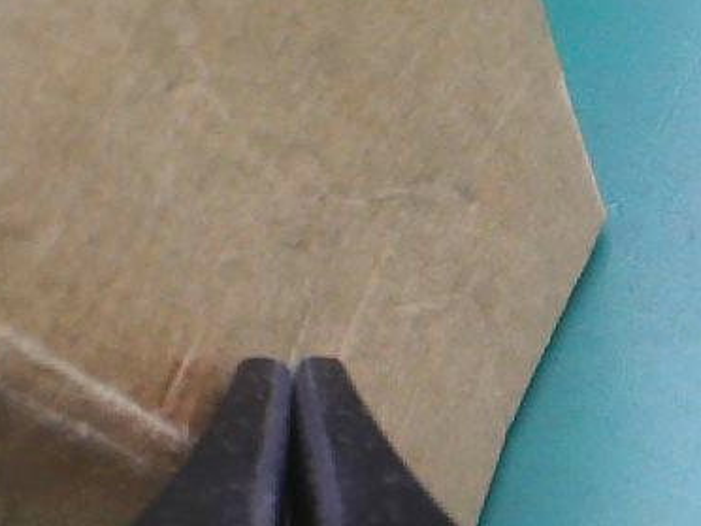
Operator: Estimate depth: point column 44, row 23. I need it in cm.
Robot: 8.7 cm.
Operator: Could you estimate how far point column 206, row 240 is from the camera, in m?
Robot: 0.113 m.
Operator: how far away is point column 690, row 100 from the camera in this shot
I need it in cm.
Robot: 24.9 cm.
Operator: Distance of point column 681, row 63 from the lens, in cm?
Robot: 25.5 cm.
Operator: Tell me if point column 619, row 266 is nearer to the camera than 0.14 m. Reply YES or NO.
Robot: NO.
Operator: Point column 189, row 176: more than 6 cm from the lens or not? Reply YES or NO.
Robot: YES.
